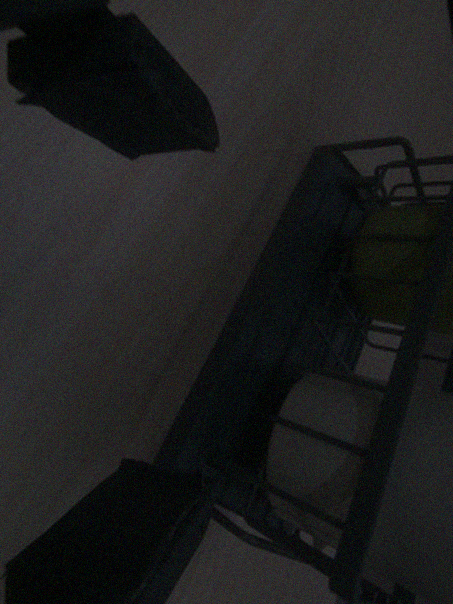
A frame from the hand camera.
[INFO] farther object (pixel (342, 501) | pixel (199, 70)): Pixel (199, 70)
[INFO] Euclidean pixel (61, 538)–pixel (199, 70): 7.8 inches
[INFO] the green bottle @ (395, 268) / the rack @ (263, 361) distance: 3.4 inches
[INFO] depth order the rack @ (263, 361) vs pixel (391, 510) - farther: The rack @ (263, 361)
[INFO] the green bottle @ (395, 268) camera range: 8.3 inches
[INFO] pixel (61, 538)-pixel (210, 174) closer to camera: Pixel (61, 538)
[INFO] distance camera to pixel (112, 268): 7.0 inches
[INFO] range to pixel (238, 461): 8.7 inches
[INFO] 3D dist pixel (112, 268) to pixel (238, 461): 4.7 inches
